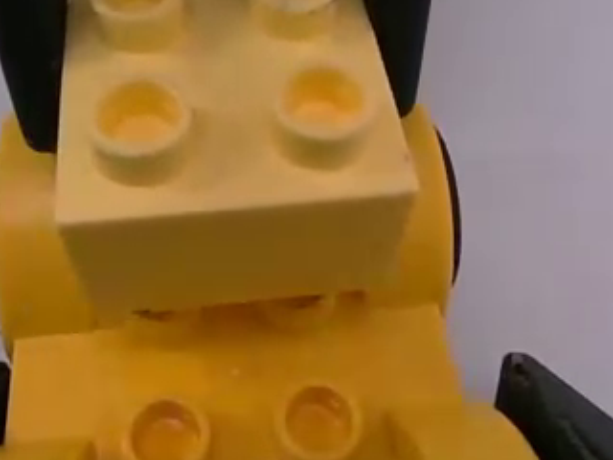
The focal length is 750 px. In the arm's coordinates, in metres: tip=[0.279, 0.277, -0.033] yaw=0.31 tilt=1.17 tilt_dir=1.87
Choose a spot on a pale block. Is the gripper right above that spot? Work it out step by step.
Pale block: at (230, 215)
Where the gripper would land: (255, 403)
Gap right in the picture ≈ -0.002 m
Gap up in the picture ≈ 0.004 m
Picture right, in the arm's axes = (cos(yaw), sin(yaw)) = (cos(0.31), sin(0.31)) = (0.952, 0.305)
Picture up, in the arm's axes = (-sin(yaw), cos(yaw)) = (-0.305, 0.952)
Move = gap right * picture right + gap up * picture up = -0.002 * (0.952, 0.305) + 0.004 * (-0.305, 0.952) = (-0.003, 0.003) m
New position = tip + move = (0.279, 0.277) + (-0.003, 0.003) = (0.276, 0.280) m
Distance to move = sqrt((-0.003)^2 + 0.003^2) = 0.004 m
Lined up (within 0.02 m)? 0.004 < 0.02, so yes
